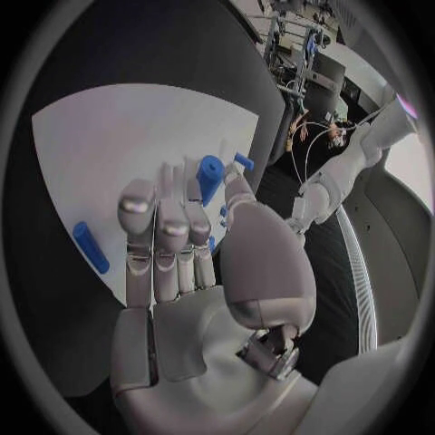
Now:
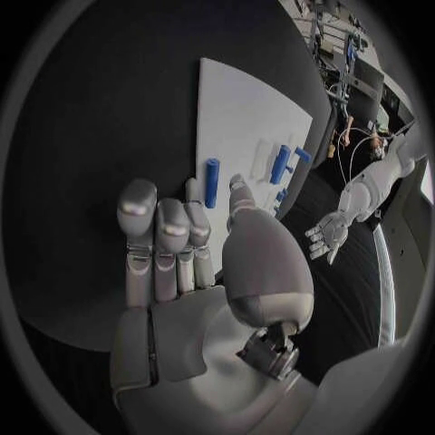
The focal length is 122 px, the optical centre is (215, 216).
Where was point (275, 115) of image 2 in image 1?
[185, 126]
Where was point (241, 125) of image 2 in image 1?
[120, 164]
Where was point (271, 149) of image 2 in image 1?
[190, 169]
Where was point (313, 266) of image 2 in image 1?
hidden
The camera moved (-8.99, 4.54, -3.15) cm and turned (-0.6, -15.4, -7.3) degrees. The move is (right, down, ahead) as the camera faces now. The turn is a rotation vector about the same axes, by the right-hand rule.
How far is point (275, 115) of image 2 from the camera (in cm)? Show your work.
Match in image 1: (185, 126)
Lens distortion: too large to triangulate
Depth ≈ 16.6 cm
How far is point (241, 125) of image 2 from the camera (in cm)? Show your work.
Match in image 1: (120, 164)
Lens distortion: too large to triangulate
Depth ≈ 14.0 cm
